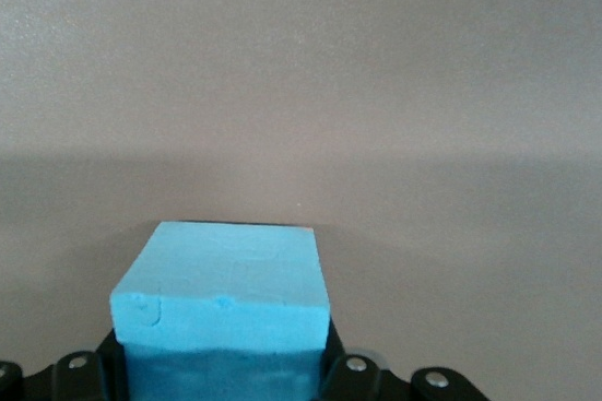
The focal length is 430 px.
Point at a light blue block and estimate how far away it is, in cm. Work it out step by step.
Pixel: (222, 306)
Edges: (115, 327), (328, 327)
Span in the image = 328 − 115 = 213 px
Actual span ≈ 5.8 cm
Distance from the camera = focal length × actual span ÷ span in the image = 430 × 5.8 ÷ 213 = 11.7 cm
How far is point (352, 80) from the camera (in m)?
0.170
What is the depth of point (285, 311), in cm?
11.0
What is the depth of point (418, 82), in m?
0.172
